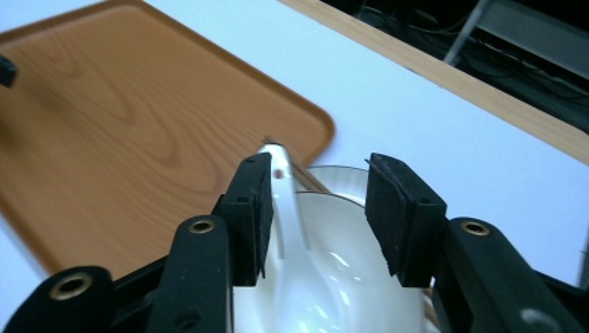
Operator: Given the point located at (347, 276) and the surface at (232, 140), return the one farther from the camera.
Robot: the surface at (232, 140)
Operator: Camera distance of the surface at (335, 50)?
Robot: 41.0 cm
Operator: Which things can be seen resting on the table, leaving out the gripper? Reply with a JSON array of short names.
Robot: ["brown wood-grain tray", "white bowl", "white spoon", "thin brown sticks"]
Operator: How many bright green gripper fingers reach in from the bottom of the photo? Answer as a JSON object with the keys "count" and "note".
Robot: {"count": 2, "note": "The two gripper fingers are black, not bright green."}
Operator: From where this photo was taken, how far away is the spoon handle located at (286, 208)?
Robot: 18.1 cm
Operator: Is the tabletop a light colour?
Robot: Yes, the tabletop is a light colour.
